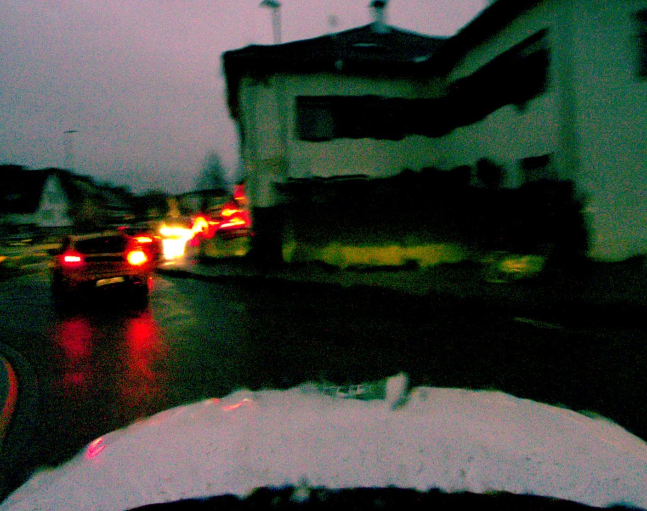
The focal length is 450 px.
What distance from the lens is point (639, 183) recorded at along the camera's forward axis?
1054 cm

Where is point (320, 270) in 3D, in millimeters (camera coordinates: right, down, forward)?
(-78, 384, 12197)

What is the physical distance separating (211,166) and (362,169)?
20.8 m

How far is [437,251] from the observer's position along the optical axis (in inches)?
461

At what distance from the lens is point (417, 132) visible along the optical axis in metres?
18.1

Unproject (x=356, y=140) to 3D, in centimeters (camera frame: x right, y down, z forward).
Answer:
(133, -459, 1771)

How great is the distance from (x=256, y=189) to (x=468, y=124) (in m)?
8.23

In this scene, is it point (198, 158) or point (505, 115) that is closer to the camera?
point (505, 115)

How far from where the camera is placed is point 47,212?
60498 mm

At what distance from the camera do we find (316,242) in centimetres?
1372

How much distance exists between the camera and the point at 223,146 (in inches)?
1390

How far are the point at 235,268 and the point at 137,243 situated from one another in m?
4.57

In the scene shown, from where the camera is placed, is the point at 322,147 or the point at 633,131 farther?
the point at 322,147

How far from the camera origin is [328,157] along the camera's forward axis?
57.5 ft

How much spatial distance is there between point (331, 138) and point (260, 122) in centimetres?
285

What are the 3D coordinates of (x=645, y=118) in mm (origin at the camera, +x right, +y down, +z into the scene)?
(8070, -3378, 10409)

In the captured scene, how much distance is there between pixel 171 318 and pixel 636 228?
10.9 m

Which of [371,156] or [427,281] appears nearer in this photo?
[427,281]

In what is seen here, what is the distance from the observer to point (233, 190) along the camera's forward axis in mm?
36049

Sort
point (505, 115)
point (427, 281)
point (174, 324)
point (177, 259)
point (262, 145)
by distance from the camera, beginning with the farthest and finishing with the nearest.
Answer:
point (177, 259) > point (262, 145) > point (505, 115) > point (427, 281) > point (174, 324)

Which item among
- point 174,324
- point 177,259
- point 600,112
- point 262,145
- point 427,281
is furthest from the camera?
point 177,259

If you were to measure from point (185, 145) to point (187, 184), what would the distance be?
2939 millimetres

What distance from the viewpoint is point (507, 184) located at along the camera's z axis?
44.6ft
